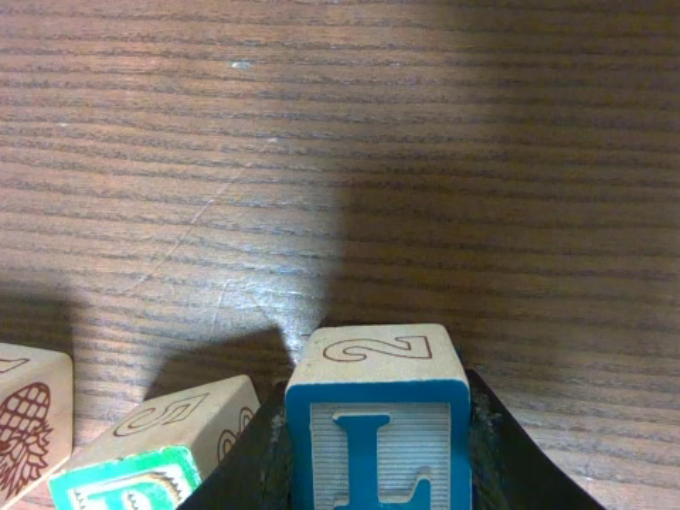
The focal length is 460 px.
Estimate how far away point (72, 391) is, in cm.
11.4
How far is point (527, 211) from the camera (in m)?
0.097
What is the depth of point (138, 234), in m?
0.107
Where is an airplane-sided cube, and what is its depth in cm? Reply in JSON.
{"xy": [378, 404], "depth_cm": 7.5}
